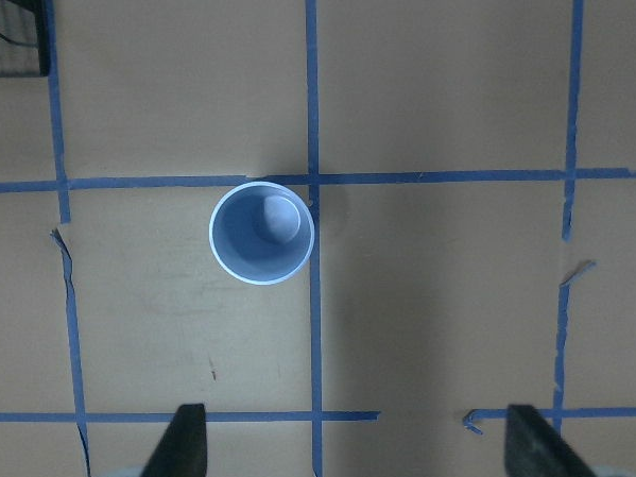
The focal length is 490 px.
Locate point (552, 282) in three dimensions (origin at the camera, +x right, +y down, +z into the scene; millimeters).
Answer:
(226, 42, 476)

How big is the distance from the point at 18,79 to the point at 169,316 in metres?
0.26

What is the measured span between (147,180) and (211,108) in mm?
91

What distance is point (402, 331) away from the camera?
0.48 meters

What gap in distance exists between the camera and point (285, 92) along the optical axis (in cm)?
45.4

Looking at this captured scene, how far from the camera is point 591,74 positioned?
450 mm

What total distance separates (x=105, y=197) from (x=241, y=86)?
0.547 ft

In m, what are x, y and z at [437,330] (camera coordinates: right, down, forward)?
(0.117, 0.091, 0.483)

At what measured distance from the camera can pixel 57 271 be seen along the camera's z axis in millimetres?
478

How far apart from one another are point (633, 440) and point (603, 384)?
0.228 feet

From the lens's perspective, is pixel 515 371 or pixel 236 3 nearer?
pixel 236 3

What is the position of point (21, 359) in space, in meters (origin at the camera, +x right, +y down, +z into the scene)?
(-0.297, 0.122, 0.490)

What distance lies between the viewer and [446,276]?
476 millimetres

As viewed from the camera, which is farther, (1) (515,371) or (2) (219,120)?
(1) (515,371)

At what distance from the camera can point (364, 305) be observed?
1.578 ft

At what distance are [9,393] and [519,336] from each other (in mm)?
515

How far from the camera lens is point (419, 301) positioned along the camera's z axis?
480mm

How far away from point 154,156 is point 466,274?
31.8 centimetres

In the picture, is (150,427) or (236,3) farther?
(150,427)

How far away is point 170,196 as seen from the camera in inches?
18.44

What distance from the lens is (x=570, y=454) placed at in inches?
4.58
